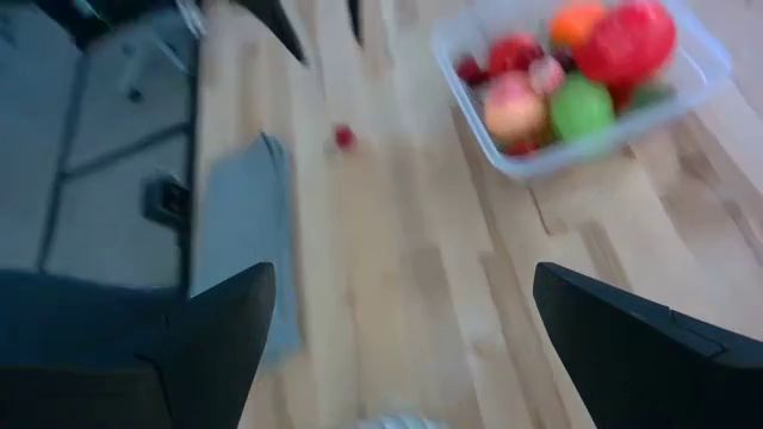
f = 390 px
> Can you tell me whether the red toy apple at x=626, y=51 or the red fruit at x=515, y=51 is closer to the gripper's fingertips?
The red toy apple
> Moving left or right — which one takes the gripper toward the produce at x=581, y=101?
Right
